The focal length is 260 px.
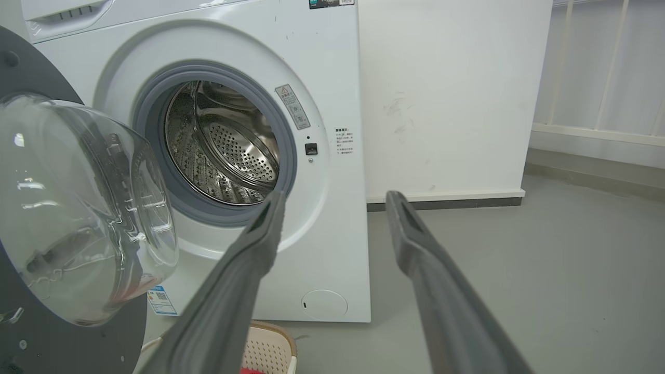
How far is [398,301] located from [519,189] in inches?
30.20

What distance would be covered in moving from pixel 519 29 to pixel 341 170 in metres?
0.883

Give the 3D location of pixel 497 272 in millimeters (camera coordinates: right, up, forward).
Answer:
(517, -271, 778)

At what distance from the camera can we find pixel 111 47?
43.0 cm

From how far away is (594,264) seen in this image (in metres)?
0.753

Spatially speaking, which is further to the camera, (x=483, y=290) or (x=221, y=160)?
(x=221, y=160)

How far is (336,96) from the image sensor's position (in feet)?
1.394

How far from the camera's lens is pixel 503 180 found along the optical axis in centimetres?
106.1

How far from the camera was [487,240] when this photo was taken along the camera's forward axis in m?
0.916

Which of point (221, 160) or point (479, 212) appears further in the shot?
point (479, 212)

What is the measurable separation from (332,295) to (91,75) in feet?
2.175

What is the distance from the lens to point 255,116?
851 millimetres

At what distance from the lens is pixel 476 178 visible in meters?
1.064

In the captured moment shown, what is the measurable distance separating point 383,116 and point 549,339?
818mm

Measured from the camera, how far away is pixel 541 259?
80.1 cm

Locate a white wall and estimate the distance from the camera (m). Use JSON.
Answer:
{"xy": [447, 94], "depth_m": 0.944}

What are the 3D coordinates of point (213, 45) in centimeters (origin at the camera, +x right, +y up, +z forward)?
(-19.5, 23.4, 42.5)

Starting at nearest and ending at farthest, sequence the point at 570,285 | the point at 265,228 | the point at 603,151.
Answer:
the point at 265,228, the point at 570,285, the point at 603,151
